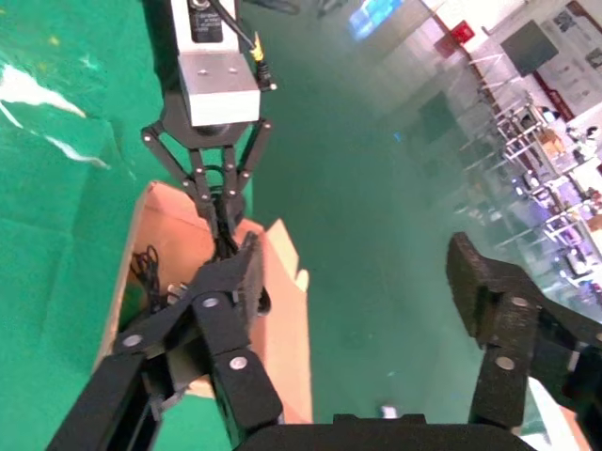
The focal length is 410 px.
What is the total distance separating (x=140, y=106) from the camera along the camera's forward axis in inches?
24.33

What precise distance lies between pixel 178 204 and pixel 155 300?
0.139 meters

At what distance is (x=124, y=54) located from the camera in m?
0.644

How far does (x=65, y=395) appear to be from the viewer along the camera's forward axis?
0.389 m

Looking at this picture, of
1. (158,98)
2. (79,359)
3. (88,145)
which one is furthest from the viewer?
(158,98)

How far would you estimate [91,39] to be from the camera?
613 millimetres

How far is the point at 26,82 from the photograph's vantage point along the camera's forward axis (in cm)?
51.4

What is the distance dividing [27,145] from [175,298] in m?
0.238

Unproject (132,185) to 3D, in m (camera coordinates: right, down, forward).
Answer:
(-0.217, -0.052, 0.545)

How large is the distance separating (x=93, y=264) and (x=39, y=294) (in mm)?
62

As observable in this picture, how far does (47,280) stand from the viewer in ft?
1.397

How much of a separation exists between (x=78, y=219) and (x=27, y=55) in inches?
9.03

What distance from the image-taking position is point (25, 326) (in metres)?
0.395

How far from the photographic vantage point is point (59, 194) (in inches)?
18.77

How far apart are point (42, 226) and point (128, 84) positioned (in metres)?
0.272

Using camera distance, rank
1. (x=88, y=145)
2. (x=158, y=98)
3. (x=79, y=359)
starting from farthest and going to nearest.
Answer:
(x=158, y=98)
(x=88, y=145)
(x=79, y=359)

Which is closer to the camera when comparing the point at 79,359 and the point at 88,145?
the point at 79,359

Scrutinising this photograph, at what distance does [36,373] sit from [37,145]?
0.839 feet

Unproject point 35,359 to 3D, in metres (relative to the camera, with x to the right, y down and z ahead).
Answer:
(-0.242, 0.123, 0.387)

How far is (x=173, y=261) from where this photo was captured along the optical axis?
53.1cm

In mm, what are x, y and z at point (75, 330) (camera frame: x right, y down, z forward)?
(-224, 105, 421)

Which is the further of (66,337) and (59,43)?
(59,43)

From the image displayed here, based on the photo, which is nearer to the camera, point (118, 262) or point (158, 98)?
point (118, 262)
